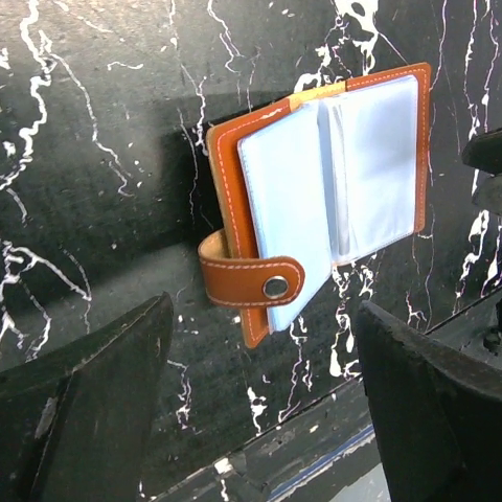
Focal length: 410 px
the card holder at <319, 172> lateral side vs the fingertips: right
lens-to-card holder at <319, 172> distance (m): 0.198
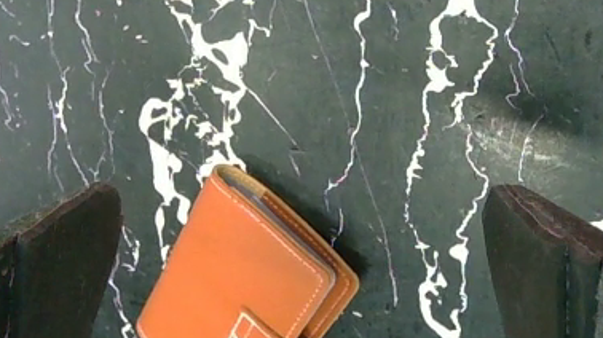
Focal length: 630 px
the small orange-brown leather bifold wallet lateral side vs the fingertips: left
lens-to-small orange-brown leather bifold wallet distance (m): 0.266
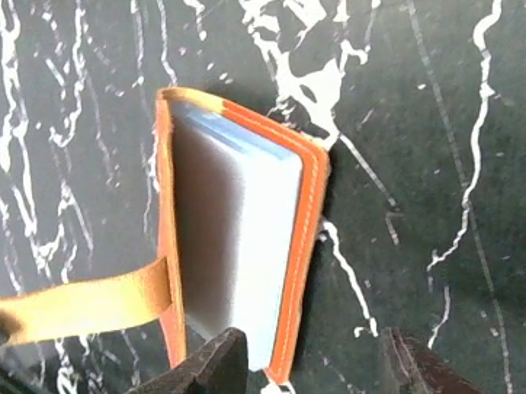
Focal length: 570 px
the wallet at <243, 181> lateral side vs the fingertips: left
lens-to-wallet at <243, 181> distance (m): 0.201
